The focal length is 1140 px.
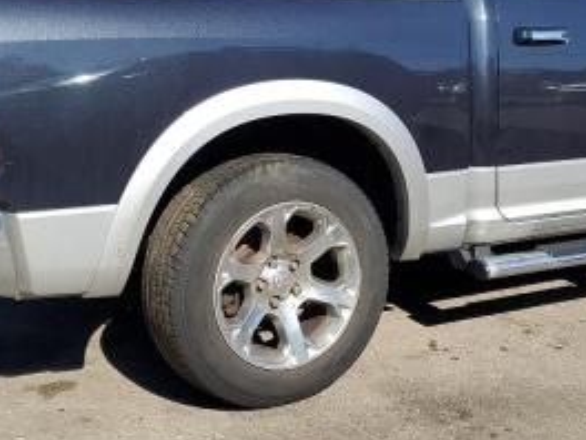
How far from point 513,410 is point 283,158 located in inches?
48.3

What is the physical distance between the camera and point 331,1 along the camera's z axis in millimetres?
3933

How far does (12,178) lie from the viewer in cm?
348

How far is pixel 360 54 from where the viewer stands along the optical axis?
13.0 feet

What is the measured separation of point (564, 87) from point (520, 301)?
1.29m

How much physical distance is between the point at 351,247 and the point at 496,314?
4.34ft

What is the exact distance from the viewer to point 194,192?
3.83 meters

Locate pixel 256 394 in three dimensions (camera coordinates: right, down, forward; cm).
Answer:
(-12, 61, 400)

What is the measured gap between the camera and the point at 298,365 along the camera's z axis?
406 centimetres

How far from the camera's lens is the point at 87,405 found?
13.7ft

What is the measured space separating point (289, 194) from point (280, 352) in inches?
22.8

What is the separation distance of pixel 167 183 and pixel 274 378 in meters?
0.82

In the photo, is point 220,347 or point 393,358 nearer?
point 220,347

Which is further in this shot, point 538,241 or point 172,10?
point 538,241

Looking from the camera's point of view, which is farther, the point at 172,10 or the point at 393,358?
the point at 393,358

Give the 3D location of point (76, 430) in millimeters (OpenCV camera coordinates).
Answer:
(-738, 717, 3981)

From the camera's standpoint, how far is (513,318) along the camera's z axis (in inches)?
200

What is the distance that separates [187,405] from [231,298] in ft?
1.45

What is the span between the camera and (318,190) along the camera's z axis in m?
3.97

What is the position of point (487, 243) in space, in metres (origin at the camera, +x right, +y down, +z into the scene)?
(0.77, 0.09, 4.44)

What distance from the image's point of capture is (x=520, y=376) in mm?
4393
